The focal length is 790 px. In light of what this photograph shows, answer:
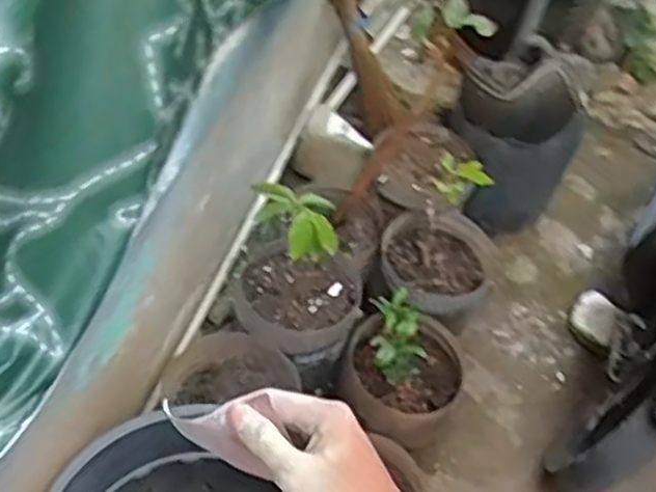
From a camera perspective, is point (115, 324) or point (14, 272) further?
point (115, 324)

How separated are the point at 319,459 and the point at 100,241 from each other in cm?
49.0

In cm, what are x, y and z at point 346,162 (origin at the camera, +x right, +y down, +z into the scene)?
(4.6, -21.6, 204.8)

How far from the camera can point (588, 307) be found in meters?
1.95

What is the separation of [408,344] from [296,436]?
3.248 feet

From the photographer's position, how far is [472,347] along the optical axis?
1.85 metres

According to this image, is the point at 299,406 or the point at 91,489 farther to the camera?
the point at 91,489

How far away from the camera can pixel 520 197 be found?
2.07 metres

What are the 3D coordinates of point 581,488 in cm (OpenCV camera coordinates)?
(47.1, 45.1, 149.9)

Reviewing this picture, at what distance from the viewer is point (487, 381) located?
182.6cm

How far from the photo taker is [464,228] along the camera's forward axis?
1.84 metres

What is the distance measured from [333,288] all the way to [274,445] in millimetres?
1164

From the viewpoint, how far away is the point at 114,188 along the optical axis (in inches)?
34.01

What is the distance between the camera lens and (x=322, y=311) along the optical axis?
5.283 ft

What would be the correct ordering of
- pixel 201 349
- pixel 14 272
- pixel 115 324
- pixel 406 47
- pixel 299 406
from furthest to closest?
pixel 406 47 > pixel 201 349 > pixel 115 324 > pixel 14 272 > pixel 299 406

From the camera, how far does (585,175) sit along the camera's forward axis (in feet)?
7.85

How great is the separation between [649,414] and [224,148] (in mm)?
900

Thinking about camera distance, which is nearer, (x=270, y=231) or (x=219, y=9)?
(x=219, y=9)

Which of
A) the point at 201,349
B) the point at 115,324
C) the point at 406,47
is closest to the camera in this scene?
the point at 115,324

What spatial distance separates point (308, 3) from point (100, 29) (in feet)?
3.65

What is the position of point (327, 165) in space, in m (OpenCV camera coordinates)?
(-0.002, -0.211, 2.076)

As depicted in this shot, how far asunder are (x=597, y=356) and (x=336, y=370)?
2.021 ft

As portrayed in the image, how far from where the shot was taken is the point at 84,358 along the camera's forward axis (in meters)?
1.23
